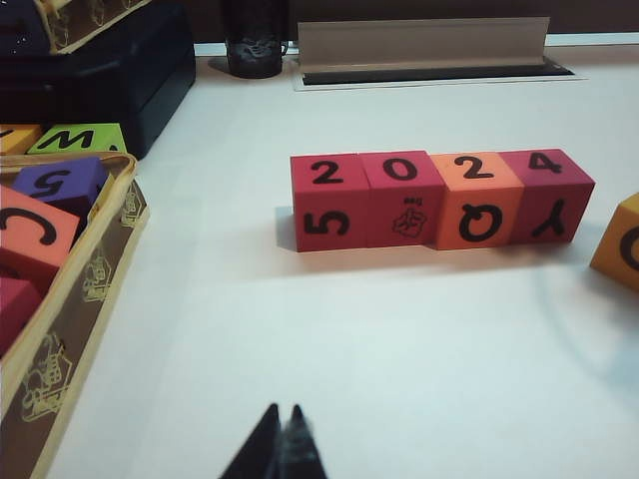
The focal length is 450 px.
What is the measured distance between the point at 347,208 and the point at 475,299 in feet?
0.331

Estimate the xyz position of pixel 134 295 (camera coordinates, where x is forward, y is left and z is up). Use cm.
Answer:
(28.8, 12.3, -3.5)

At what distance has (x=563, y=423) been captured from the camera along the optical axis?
220 millimetres

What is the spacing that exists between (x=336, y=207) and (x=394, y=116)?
9.99 inches

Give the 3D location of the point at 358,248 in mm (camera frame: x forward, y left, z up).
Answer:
(326, -22, -6)

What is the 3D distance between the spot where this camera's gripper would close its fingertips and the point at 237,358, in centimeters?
16.2

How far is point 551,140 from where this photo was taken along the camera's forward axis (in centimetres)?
46.7

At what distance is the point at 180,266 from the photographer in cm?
31.0

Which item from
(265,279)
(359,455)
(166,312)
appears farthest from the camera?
(265,279)

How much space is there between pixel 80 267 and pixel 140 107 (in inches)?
8.57

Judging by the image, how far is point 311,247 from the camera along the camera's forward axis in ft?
1.058

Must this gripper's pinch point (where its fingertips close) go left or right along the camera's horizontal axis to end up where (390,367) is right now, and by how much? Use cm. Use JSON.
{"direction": "right", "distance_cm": 4.3}

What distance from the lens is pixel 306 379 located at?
23.9 centimetres

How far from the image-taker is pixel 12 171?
32.2 cm

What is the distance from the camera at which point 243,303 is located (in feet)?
0.928

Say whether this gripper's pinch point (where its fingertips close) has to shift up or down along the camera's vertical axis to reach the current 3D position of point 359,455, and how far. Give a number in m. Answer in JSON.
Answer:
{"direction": "down", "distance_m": 0.060}

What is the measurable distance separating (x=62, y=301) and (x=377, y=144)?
325 mm

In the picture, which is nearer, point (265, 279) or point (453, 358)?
point (453, 358)

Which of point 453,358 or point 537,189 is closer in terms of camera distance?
point 453,358

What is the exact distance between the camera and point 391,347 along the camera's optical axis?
0.842ft

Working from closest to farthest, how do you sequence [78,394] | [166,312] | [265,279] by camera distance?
[78,394]
[166,312]
[265,279]

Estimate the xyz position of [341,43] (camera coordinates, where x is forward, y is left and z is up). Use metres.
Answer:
(0.649, -0.020, 0.282)

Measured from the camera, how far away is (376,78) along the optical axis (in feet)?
2.032

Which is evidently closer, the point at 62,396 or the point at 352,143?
the point at 62,396

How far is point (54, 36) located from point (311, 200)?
0.263 meters

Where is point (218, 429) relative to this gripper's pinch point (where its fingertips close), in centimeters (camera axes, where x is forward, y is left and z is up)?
(12.2, 4.3, -5.2)

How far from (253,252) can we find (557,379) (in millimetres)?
203
